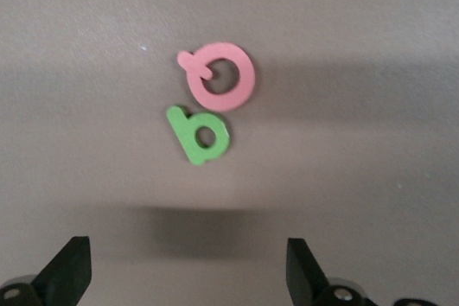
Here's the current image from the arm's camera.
Query: I need the width of the pink letter at (194, 63). Tell me briefly.
Result: Around 3.2 cm across.
Query: how far the green letter at (186, 126) from the pink letter at (194, 63)
Tell me briefly.
Result: It's about 3.1 cm.
